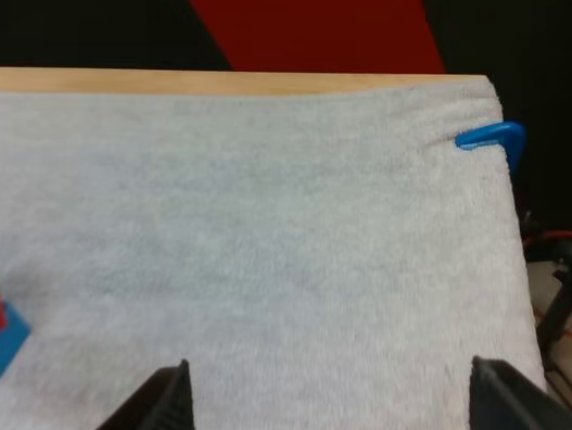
So how far away from us is point column 160, row 331 in this picture?
roughly 45.3 centimeters

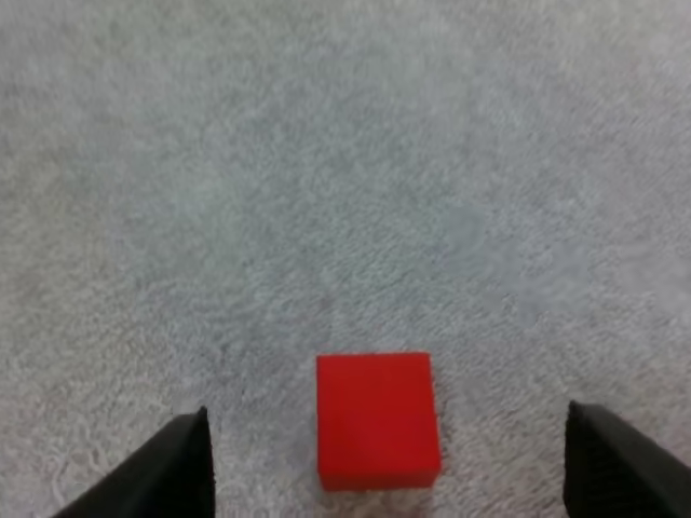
So how far away from us is point column 129, row 109 in this picture?
roughly 32.1 centimeters

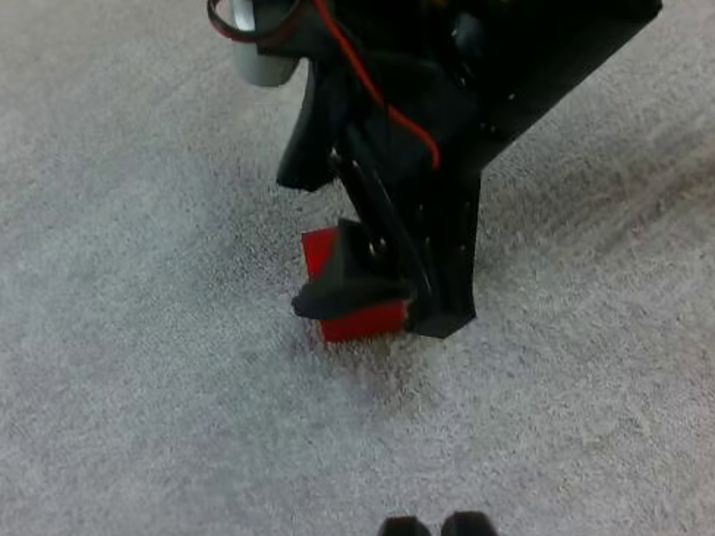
So how far away from us is point column 698, row 298 in this picture?
roughly 41.0 centimeters

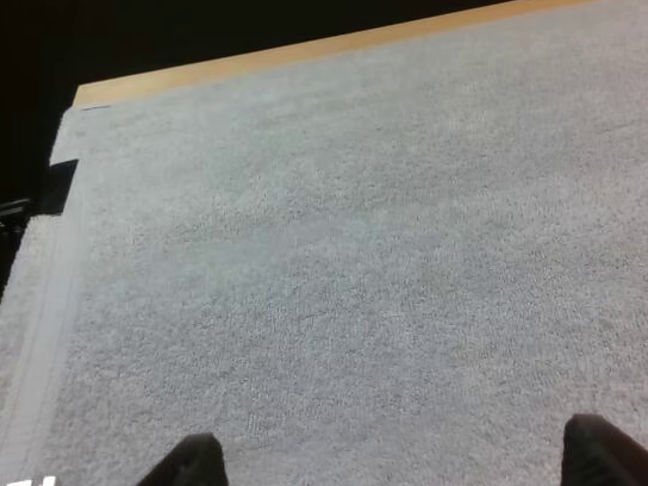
So how far away from us is point column 145, row 238 in this picture?
roughly 50.9 centimeters

